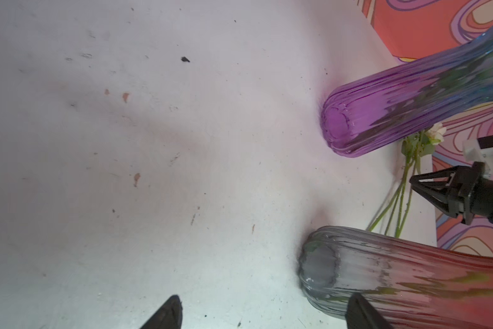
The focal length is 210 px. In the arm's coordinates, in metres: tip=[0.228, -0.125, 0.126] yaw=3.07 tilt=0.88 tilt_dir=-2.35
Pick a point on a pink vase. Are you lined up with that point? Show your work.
Pink vase: at (492, 303)
Where the gripper would land if lowered straight down: (176, 268)
Gap right in the picture ≈ 0.178 m
Gap up in the picture ≈ -0.020 m
Picture right, in the arm's axes = (cos(yaw), sin(yaw)) = (cos(3.07), sin(3.07)) = (-0.997, 0.072)
Picture up, in the arm's axes = (-sin(yaw), cos(yaw)) = (-0.072, -0.997)
Move = gap right × picture right + gap up × picture up = 0.178 × (-0.997, 0.072) + (-0.020) × (-0.072, -0.997) = (-0.176, 0.033) m
Target = tip + move = (0.228, -0.125) + (-0.176, 0.033) = (0.052, -0.092) m
Length of the move = √((-0.176)² + 0.033²) = 0.179 m
Lined up (within 0.02 m)? 0.179 ≥ 0.02, so no
